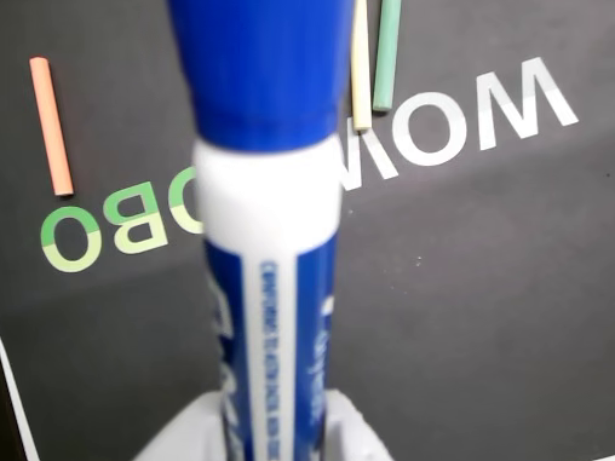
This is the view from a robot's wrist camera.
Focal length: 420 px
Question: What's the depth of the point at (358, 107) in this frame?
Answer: roughly 22.5 cm

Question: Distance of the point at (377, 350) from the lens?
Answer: roughly 24.1 cm

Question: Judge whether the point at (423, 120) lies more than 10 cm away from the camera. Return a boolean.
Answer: true

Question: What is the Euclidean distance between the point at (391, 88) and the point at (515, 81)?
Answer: roughly 6.5 cm

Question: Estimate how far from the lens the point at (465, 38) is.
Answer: roughly 22.6 cm

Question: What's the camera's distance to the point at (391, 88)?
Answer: roughly 22.3 cm

